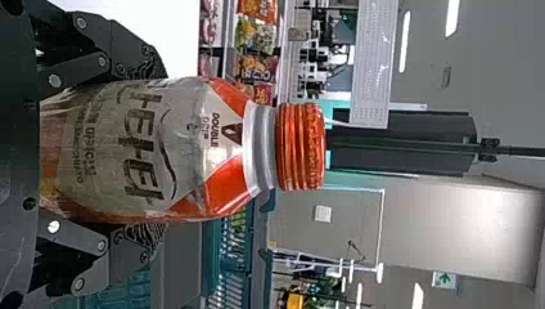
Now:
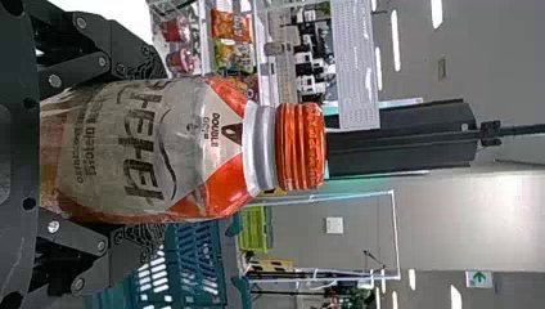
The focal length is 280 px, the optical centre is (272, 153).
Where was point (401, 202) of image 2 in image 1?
[390, 201]
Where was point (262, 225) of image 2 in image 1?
hidden
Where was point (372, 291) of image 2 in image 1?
[339, 279]
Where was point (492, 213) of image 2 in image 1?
[472, 222]
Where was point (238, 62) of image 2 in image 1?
[260, 42]
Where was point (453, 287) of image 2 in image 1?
[417, 285]
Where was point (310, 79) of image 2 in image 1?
[313, 66]
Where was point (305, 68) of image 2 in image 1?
[310, 55]
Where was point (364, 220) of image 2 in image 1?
[352, 213]
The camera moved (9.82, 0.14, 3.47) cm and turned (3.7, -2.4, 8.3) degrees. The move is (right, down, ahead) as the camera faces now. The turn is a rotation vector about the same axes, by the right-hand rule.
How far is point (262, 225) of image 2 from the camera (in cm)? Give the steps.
In image 1: hidden, so can't triangulate
Depth by eye ~ 198.0 cm
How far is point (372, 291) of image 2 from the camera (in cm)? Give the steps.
In image 1: (339, 279)
Lens distortion: small
With the camera's turn undone = (339, 279) rotated by (-3.7, 2.4, -8.3) degrees = (373, 291)
Disparity in x = 373 - 372 = 1 px, too small to triangulate
Depth by eye ~ 731.8 cm
